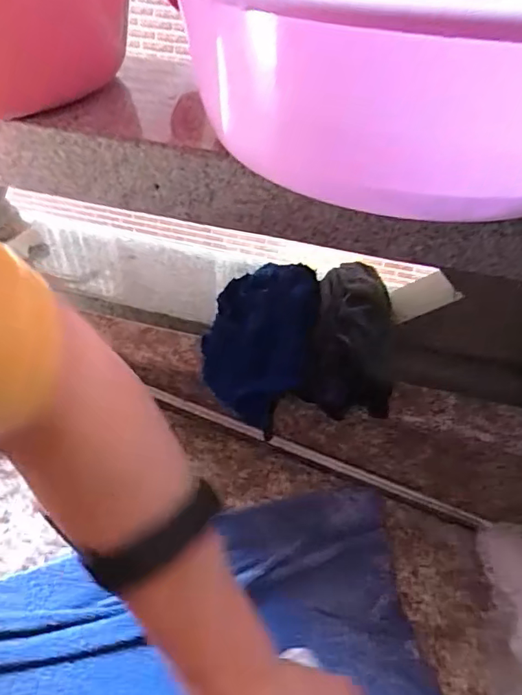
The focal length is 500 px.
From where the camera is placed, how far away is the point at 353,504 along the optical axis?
0.442 m

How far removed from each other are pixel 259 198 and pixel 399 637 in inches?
13.25

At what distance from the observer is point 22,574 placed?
342 mm

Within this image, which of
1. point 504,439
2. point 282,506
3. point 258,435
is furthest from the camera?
point 258,435

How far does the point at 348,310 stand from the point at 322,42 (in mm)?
239

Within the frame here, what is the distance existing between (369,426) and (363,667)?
17.7 centimetres

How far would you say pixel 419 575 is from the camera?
16.46 inches

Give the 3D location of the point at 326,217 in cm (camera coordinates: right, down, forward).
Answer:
(4.5, -8.8, 34.4)

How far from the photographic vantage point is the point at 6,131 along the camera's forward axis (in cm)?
36.6

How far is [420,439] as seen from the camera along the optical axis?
422mm

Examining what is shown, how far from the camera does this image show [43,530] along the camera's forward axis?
1.209 ft

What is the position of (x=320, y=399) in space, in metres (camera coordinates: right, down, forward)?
(0.046, 0.040, 0.384)

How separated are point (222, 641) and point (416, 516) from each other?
0.252 m

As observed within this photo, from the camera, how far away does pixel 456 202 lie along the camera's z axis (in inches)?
9.91

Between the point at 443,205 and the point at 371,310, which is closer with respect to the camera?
the point at 443,205

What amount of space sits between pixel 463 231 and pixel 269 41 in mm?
177

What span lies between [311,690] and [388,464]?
8.38 inches

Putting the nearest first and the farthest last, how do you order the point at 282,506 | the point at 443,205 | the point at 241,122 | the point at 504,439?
1. the point at 443,205
2. the point at 241,122
3. the point at 504,439
4. the point at 282,506

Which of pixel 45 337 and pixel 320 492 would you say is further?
pixel 320 492

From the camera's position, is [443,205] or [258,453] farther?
[258,453]

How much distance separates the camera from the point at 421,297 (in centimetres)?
46.4

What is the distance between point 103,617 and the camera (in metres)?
0.336

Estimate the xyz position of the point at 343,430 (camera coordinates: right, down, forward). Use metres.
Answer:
(0.073, 0.073, 0.443)
